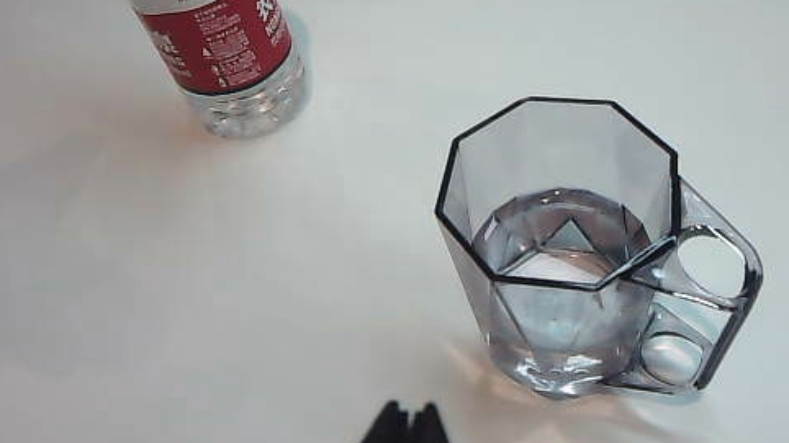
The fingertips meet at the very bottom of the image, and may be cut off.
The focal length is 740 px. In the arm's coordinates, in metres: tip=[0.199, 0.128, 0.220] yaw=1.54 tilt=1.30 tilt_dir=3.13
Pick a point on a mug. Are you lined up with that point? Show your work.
Mug: pixel (567, 210)
Spot straight below the gripper: below the picture
Gap right in the picture ~ 0.030 m
Gap up in the picture ~ 0.149 m
Picture right, in the arm's axes = (cos(yaw), sin(yaw)) = (cos(1.54), sin(1.54)) = (0.031, 1.000)
Picture up, in the arm's axes = (-sin(yaw), cos(yaw)) = (-1.000, 0.031)
Move = gap right * picture right + gap up * picture up = 0.030 * (0.031, 1.000) + 0.149 * (-1.000, 0.031) = (-0.148, 0.035) m
Target = tip + move = (0.199, 0.128) + (-0.148, 0.035) = (0.051, 0.163) m
Length of the move = sqrt((-0.148)**2 + 0.035**2) = 0.152 m
Lined up (within 0.02 m)? 0.152 >= 0.02, so no
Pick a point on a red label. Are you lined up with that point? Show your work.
Red label: pixel (221, 46)
Spot straight below the gripper: below the picture
Gap right in the picture ~ -0.130 m
Gap up in the picture ~ 0.237 m
Picture right, in the arm's axes = (cos(yaw), sin(yaw)) = (cos(1.54), sin(1.54)) = (0.031, 1.000)
Picture up, in the arm's axes = (-sin(yaw), cos(yaw)) = (-1.000, 0.031)
Move = gap right * picture right + gap up * picture up = -0.130 * (0.031, 1.000) + 0.237 * (-1.000, 0.031) = (-0.241, -0.123) m
Target = tip + move = (0.199, 0.128) + (-0.241, -0.123) = (-0.042, 0.005) m
Length of the move = sqrt((-0.241)**2 + (-0.123)**2) = 0.271 m
Lined up (within 0.02 m)? 0.271 >= 0.02, so no
